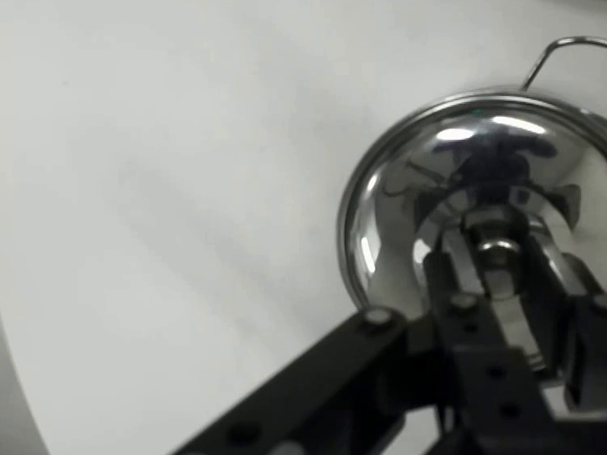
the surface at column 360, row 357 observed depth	11 cm
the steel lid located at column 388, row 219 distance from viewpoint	19 cm
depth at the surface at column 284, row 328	29 cm
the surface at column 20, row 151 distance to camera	30 cm
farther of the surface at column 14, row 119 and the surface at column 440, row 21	The surface at column 14, row 119
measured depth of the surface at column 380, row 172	19 cm
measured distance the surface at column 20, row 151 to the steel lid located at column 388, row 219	19 cm
